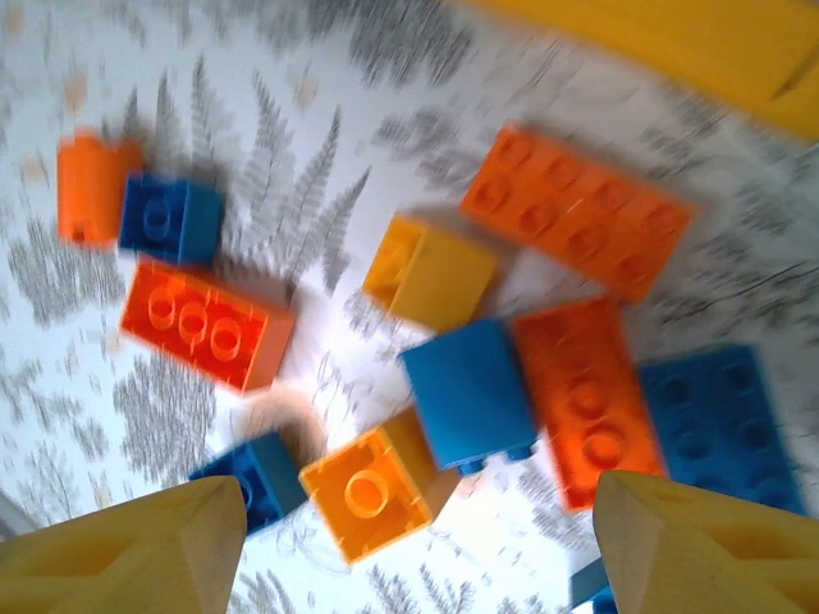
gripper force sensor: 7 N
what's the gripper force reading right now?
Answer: the gripper force sensor reads 7 N.
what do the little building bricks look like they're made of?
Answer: hard plastic
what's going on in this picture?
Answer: a wrist camera looks down at red, blue and yellow-orange toy bricks scattered on a pale leaf-patterned surface, with two yellowish gripper fingers at the bottom corners.
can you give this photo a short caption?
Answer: colorful toy bricks scattered over a pale surface with a leafy print.
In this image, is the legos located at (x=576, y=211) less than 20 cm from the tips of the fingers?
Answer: Yep.
